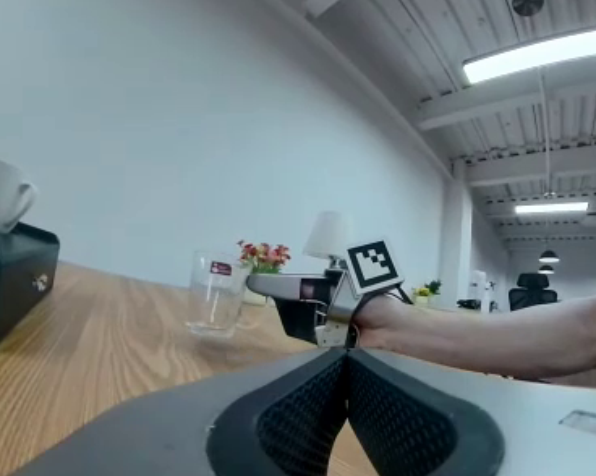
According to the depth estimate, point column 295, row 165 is 1.57 metres from the camera.
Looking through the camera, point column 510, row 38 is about 1.18 metres away.
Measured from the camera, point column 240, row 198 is 1.37 metres away.
